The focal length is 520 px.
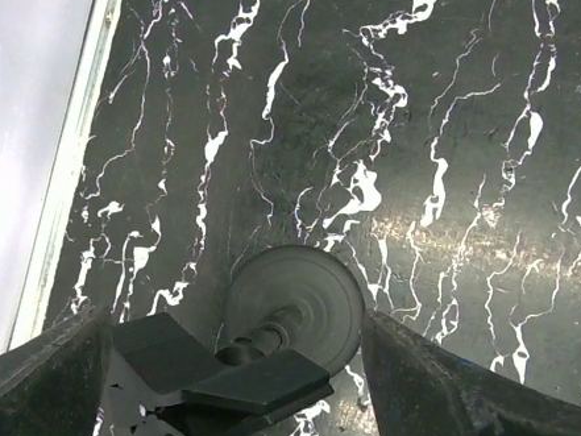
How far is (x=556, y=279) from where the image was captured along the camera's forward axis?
390mm

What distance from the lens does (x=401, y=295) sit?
0.40 m

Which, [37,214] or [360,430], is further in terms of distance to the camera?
[37,214]

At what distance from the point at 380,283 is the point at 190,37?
25.4cm

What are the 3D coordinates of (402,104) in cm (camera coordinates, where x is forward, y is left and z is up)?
(41.3, -8.5, 8.6)

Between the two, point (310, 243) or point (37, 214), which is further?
point (37, 214)

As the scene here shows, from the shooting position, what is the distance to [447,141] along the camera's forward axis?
0.41 metres

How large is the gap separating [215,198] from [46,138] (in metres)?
0.17

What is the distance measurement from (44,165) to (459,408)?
459 mm

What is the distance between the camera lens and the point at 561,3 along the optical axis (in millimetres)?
409

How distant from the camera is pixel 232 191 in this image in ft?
1.38

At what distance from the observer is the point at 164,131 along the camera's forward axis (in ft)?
1.41

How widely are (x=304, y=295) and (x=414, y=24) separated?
8.86 inches

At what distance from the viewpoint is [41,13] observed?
418 millimetres

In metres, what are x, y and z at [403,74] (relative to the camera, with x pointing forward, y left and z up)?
(0.415, -0.086, 0.110)

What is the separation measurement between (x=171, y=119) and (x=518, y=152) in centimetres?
27.0

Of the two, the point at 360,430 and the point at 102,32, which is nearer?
the point at 360,430

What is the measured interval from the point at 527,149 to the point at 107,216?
1.096ft

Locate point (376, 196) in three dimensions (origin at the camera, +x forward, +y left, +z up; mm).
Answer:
(408, -65, 16)

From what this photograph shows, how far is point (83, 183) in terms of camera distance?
432mm

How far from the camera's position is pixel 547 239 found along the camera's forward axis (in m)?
0.39
